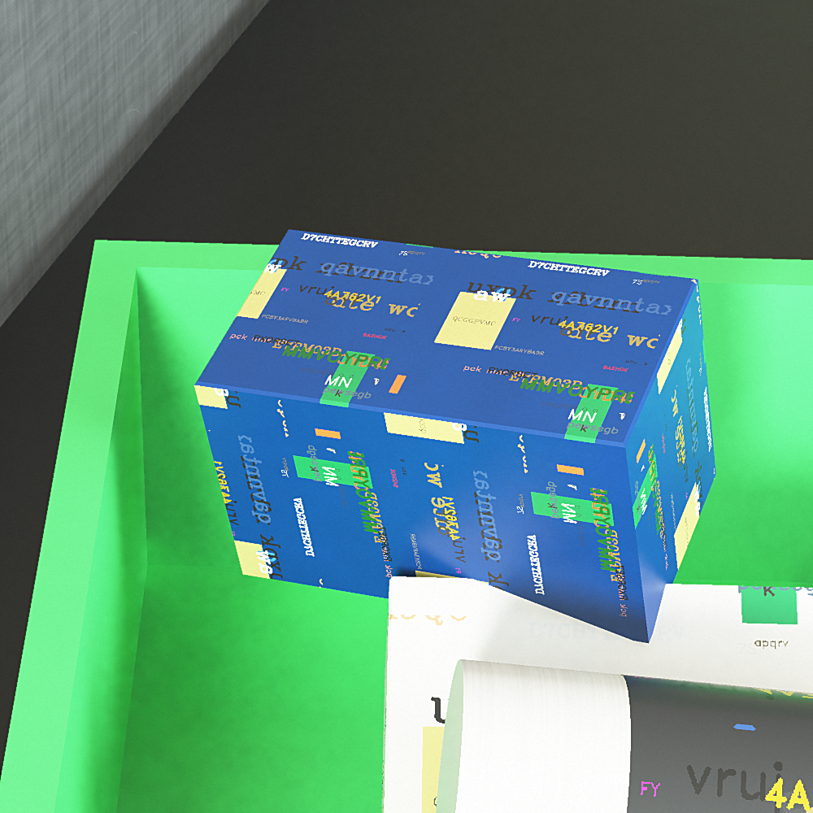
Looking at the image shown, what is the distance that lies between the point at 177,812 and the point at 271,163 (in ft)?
1.187

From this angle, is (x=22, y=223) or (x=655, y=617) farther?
(x=22, y=223)

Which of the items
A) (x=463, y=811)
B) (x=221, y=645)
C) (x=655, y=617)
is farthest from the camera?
(x=221, y=645)

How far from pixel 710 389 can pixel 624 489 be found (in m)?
0.162

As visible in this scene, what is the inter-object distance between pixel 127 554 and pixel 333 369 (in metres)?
0.128

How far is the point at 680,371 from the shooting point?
71.3 centimetres

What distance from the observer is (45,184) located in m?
1.042

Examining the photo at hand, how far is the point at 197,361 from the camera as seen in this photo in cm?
83.4

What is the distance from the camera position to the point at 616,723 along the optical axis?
0.646m

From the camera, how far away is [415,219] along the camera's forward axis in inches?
41.59

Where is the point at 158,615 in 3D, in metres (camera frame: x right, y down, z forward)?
(-0.079, 0.067, 0.864)

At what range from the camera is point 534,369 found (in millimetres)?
699

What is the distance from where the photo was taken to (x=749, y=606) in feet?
2.386

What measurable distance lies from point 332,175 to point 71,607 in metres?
0.419

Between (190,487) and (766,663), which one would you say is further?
(190,487)

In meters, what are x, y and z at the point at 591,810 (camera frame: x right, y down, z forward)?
(0.043, 0.095, 0.638)

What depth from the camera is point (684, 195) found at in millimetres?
1076
